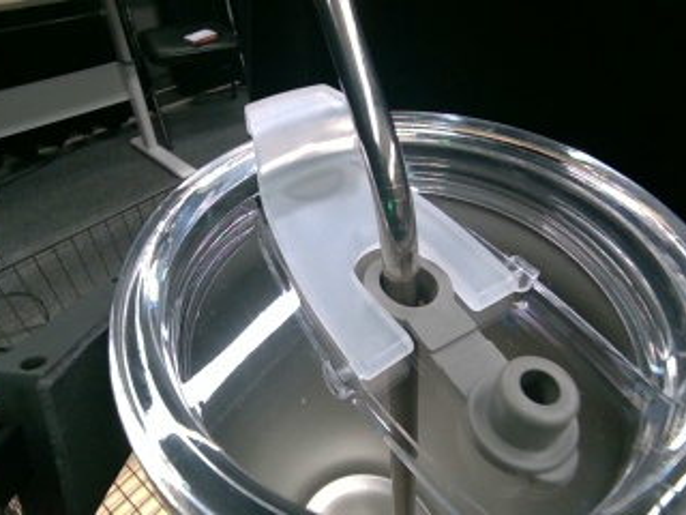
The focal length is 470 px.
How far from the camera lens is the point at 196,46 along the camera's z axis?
1.847 metres

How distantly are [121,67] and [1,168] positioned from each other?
67.3cm

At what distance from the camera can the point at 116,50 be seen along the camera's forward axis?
1.710m

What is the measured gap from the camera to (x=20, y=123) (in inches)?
65.35

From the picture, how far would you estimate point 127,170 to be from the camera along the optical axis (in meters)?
1.908

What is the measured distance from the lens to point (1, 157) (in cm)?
189.4

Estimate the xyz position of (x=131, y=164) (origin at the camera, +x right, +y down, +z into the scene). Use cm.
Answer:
(-87.4, -38.6, 194.7)

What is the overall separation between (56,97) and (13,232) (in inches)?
20.08

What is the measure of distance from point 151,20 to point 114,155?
1.919ft

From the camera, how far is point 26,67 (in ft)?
5.318

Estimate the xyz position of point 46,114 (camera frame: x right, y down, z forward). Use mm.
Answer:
(-1075, -516, 1703)

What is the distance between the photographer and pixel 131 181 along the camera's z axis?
185.1cm

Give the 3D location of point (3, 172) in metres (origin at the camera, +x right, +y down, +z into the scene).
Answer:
(-1.360, -0.339, 1.887)

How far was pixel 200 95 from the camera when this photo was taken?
2.403m

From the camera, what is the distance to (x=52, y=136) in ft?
6.525
